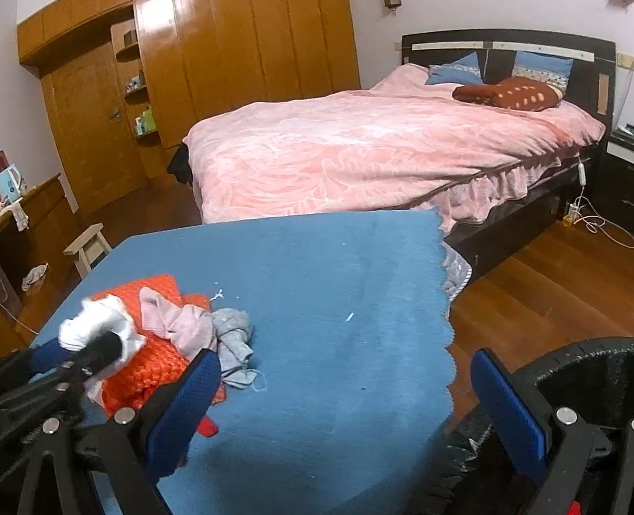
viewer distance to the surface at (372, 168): 651 mm
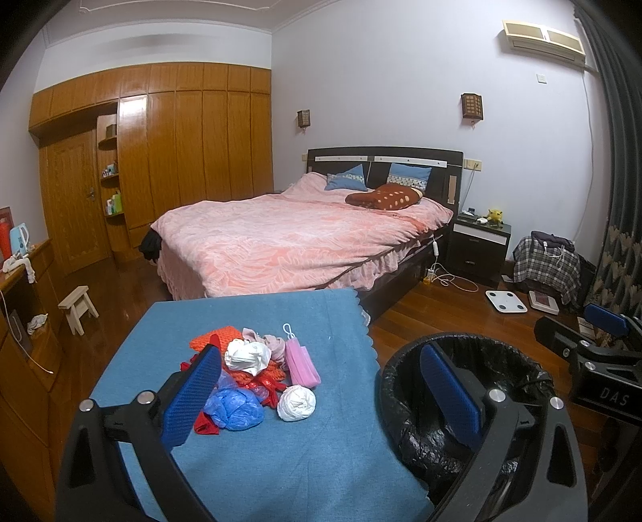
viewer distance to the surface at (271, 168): 3548 mm
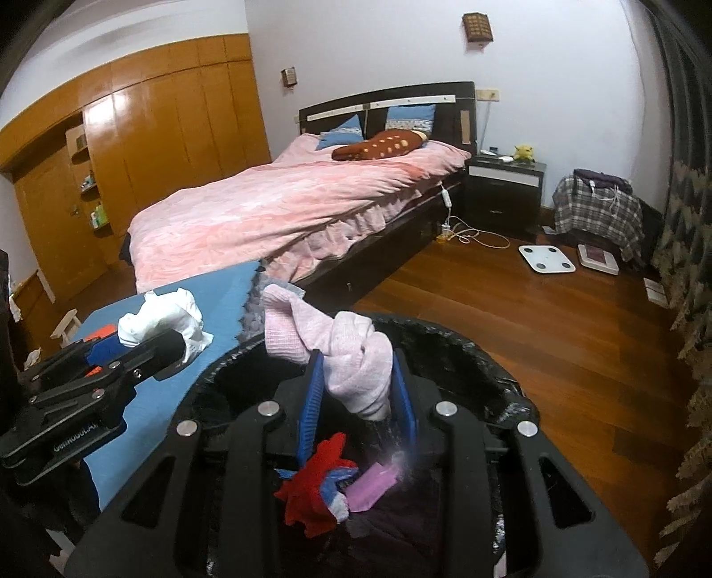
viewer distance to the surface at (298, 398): 89 mm
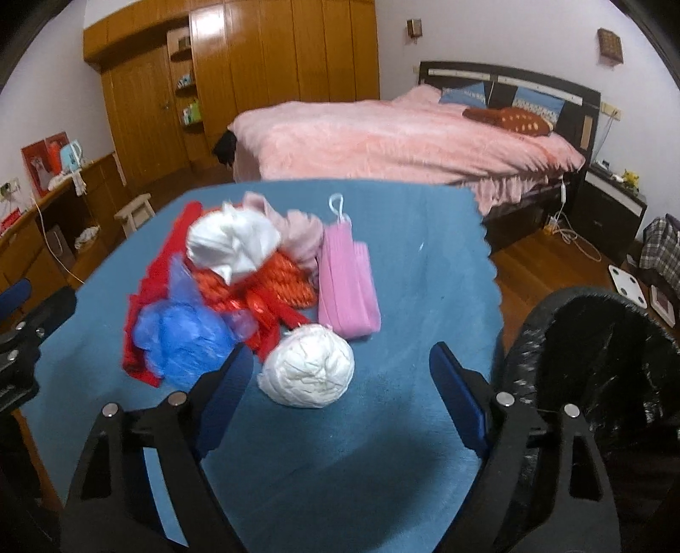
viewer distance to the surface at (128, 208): 1288 mm
